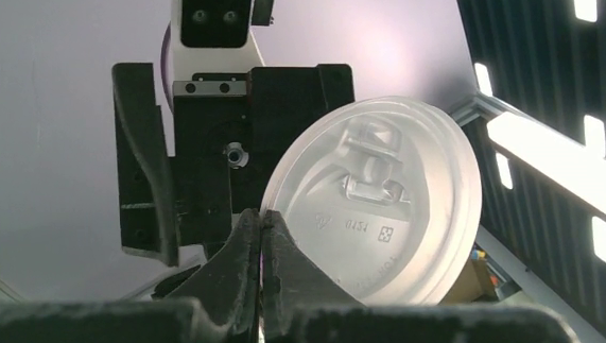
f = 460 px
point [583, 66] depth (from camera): 103.9 inches
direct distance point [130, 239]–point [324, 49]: 22.9 inches
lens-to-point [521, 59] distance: 122.6 inches
